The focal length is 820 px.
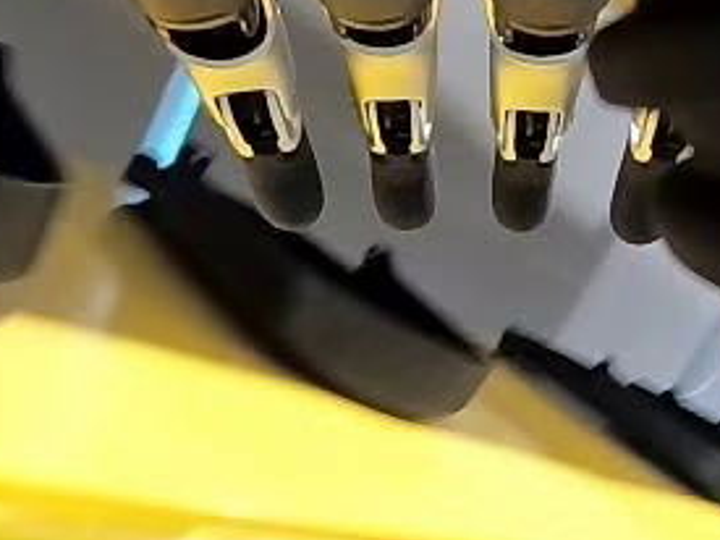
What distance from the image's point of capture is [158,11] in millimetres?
136

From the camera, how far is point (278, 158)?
0.620ft

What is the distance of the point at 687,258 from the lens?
0.224 feet

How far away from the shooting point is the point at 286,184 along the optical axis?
195 mm

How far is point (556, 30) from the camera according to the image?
0.545ft

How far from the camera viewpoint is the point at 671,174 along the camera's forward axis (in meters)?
0.074
